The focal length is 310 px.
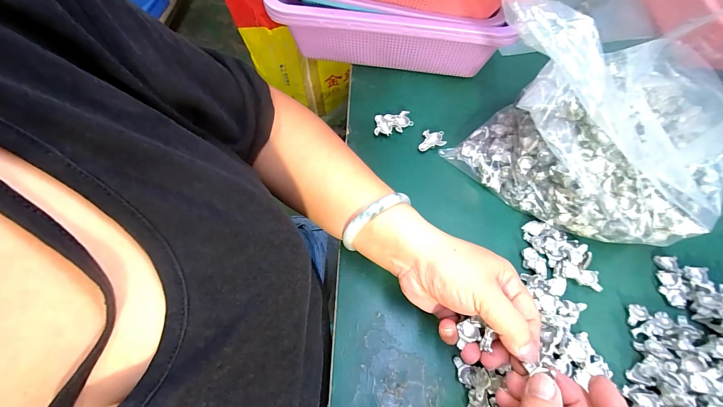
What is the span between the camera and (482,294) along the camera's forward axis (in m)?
0.201

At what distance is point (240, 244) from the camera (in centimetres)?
16.9

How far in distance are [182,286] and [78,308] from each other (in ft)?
0.118

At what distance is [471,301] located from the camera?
0.204 metres

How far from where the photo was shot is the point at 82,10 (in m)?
0.133

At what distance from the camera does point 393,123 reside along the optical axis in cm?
37.4

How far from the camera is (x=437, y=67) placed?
0.399 meters

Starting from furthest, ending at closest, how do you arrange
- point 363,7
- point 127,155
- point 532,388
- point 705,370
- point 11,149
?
point 363,7 → point 705,370 → point 532,388 → point 127,155 → point 11,149

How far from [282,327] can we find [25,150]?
0.143 metres

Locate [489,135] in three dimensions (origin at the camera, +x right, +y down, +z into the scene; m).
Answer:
(0.150, -0.079, 0.357)

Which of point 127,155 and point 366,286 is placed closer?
point 127,155

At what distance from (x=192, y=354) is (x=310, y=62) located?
0.841m

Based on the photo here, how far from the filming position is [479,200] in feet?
1.129

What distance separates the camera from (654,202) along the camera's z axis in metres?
0.290

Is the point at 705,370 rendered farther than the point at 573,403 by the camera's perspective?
Yes

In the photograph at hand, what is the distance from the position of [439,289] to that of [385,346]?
0.099 m

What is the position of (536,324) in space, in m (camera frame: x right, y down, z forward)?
(0.126, 0.087, 0.219)

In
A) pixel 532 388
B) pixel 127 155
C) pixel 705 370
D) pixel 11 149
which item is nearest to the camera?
pixel 11 149

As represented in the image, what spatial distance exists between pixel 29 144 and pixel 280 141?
0.539 feet

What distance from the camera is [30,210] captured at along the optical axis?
0.366 ft

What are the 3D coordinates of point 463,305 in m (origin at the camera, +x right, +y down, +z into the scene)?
(0.070, 0.070, 0.208)

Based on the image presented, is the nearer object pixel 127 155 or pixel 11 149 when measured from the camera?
pixel 11 149

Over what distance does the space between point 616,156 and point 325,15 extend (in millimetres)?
323
